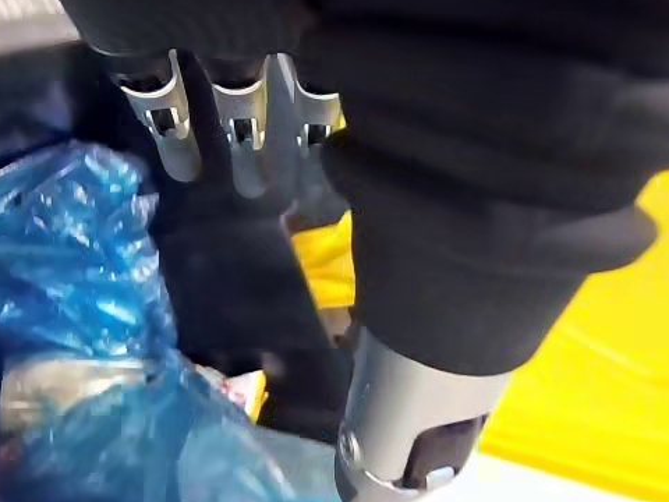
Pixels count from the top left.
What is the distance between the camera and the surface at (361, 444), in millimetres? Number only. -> 106
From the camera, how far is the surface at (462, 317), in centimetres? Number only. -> 7.0
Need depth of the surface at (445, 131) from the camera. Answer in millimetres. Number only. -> 60
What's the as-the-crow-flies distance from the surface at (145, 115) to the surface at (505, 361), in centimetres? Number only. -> 14.3
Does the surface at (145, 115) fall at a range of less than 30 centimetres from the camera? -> yes
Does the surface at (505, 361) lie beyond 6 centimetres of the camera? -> yes
